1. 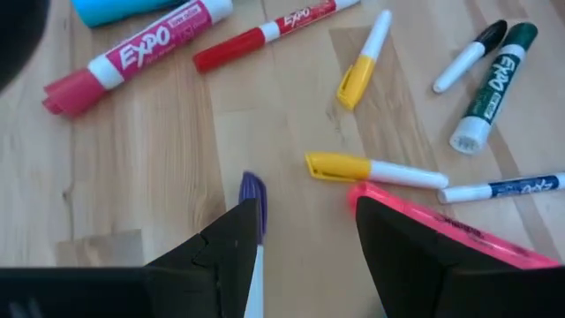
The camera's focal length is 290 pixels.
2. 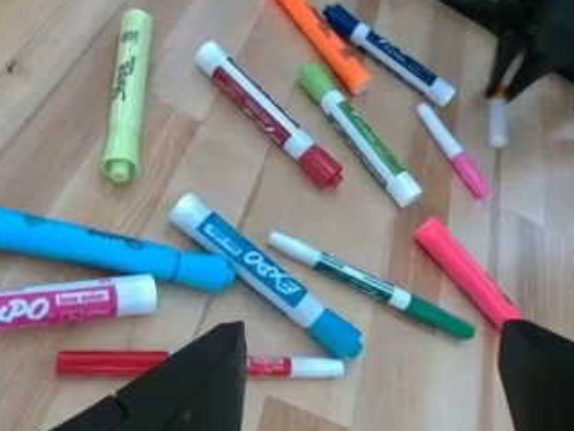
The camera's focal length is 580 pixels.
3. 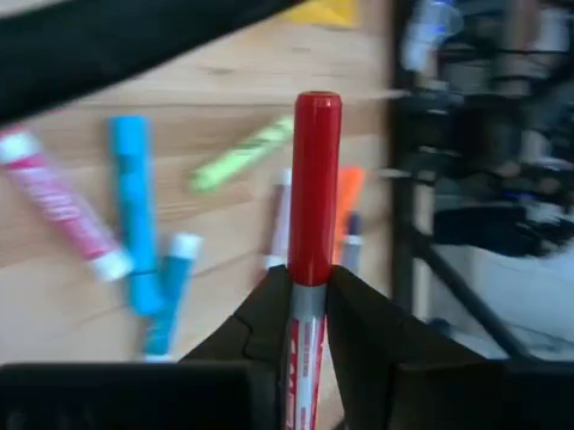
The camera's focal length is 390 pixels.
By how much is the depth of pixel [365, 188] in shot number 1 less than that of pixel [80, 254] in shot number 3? 6.2 centimeters.
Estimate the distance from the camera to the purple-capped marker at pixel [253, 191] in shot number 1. About 14.9 centimeters.
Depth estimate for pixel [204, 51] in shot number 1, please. About 17.3 centimeters.
